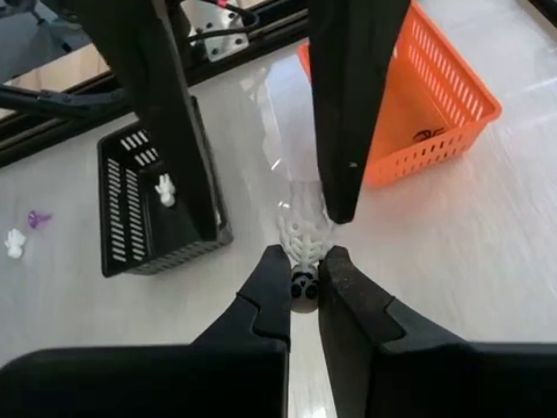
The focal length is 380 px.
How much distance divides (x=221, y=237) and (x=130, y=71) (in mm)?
251

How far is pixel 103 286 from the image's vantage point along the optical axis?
14.51 inches

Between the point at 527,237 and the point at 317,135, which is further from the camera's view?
the point at 527,237

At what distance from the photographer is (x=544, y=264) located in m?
0.264

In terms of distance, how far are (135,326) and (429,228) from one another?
267 millimetres

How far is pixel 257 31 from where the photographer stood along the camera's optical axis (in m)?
0.451

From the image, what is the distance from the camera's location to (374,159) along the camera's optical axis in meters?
0.335

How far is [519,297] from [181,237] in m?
0.280

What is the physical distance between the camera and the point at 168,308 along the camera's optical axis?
336 millimetres

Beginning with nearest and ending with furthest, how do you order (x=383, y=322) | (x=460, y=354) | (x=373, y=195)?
(x=460, y=354) → (x=383, y=322) → (x=373, y=195)

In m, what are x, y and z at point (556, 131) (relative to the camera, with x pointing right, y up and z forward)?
(0.226, 0.063, 0.304)

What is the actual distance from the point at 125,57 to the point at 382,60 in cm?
5.7

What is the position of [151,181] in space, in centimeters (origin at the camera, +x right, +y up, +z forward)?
(-13.6, 2.9, 40.5)

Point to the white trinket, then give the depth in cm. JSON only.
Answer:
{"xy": [304, 251], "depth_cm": 10.3}

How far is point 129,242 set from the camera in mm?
346

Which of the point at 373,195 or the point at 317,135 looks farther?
the point at 373,195

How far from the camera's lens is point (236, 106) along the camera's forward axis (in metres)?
0.426

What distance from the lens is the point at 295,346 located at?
28.9 cm
